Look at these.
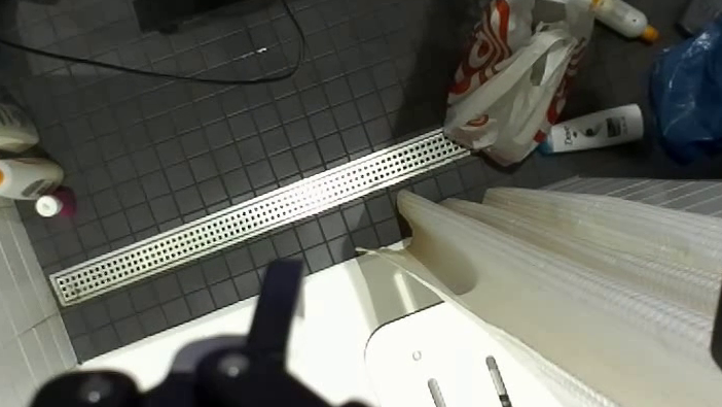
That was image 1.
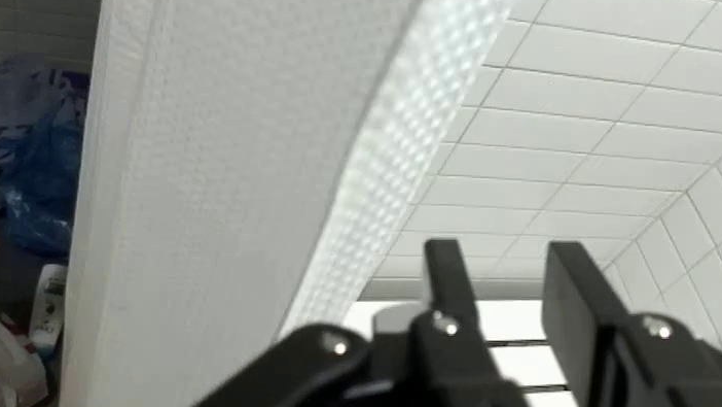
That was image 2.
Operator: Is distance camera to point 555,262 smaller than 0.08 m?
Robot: no
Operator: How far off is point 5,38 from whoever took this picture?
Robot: about 1.93 m
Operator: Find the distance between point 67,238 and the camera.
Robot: about 1.65 m
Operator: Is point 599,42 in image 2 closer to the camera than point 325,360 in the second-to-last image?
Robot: yes
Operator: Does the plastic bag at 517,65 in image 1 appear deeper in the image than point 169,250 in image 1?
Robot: no
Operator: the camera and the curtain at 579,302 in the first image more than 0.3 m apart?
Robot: yes
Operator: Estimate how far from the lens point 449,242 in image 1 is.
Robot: about 1.10 m
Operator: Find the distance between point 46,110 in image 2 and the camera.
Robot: about 1.82 m
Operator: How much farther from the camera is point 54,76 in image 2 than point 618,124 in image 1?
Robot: 0.43 m
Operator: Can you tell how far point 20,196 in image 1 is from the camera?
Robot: about 1.35 m
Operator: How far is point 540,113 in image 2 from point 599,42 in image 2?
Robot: about 0.13 m
